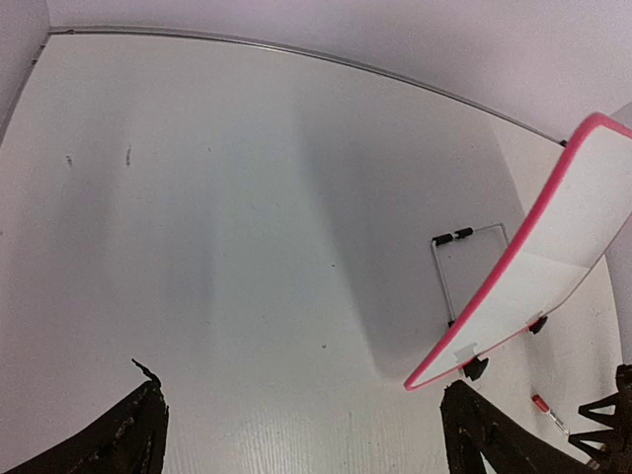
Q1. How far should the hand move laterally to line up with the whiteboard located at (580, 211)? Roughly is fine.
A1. 0.19 m right

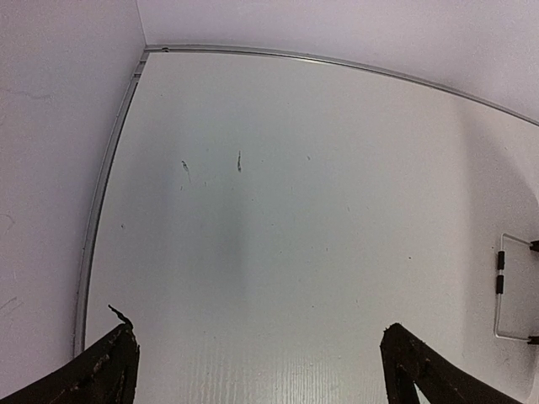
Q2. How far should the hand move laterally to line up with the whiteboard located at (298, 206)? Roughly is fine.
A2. 0.04 m right

